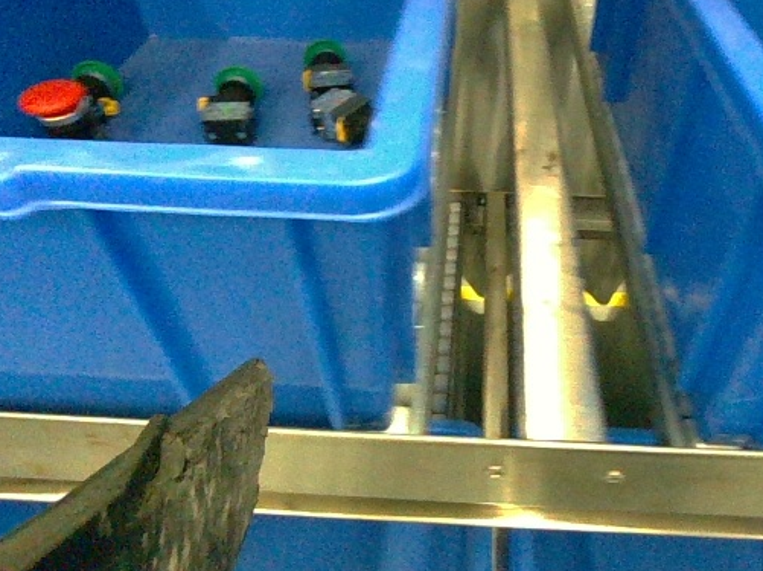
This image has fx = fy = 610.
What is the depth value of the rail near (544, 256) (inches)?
13.5
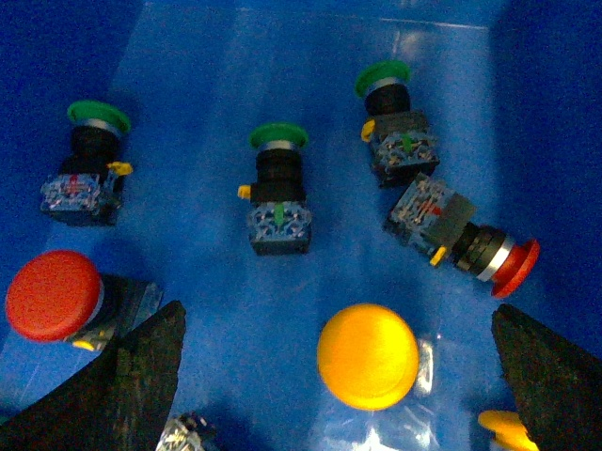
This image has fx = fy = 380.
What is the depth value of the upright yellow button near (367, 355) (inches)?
5.6
